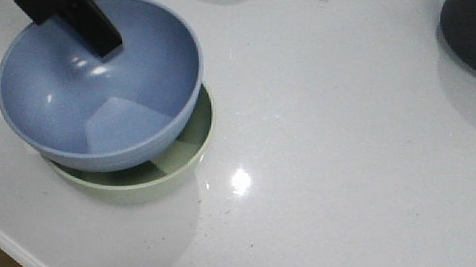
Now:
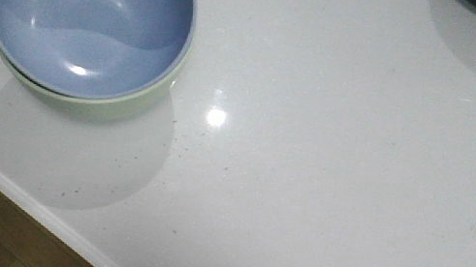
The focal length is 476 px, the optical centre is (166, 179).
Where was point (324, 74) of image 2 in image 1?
[341, 149]
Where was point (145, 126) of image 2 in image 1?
[172, 207]
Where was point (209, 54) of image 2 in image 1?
[229, 136]
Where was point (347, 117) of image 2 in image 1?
[368, 189]
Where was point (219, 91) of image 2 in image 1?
[240, 171]
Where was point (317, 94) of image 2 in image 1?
[336, 168]
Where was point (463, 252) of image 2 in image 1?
out of view
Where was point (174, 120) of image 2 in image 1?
[199, 200]
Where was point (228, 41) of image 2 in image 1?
[246, 122]
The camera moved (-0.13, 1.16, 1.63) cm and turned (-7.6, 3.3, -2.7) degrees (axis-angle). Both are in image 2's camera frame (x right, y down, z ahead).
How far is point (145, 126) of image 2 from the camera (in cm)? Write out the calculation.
Match in image 1: (172, 207)
Lens distortion: small
With the camera's turn undone = (172, 207) rotated by (7.6, -3.3, 2.7) degrees = (145, 143)
Disparity in y = 143 - 126 = 17 px
Pixels from centre = 143 - 179 = -36 px
Depth = (focal length * move down - pixels from centre * move ahead) / disparity = (476 * 1.16 - (-36) * 1.63) / 17 = (552.16 - (-58.68)) / 17 = 610.84 / 17 = 35.9 cm
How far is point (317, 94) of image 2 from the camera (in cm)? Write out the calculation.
Match in image 1: (336, 168)
Lens distortion: small
With the camera's turn undone = (336, 168) rotated by (7.6, -3.3, 2.7) degrees = (309, 112)
Disparity in y = 112 - 94 = 18 px
Pixels from centre = 112 - 179 = -67 px
Depth = (focal length * move down - pixels from centre * move ahead) / disparity = (476 * 1.16 - (-67) * 1.63) / 18 = (552.16 - (-109.21)) / 18 = 661.37 / 18 = 36.7 cm
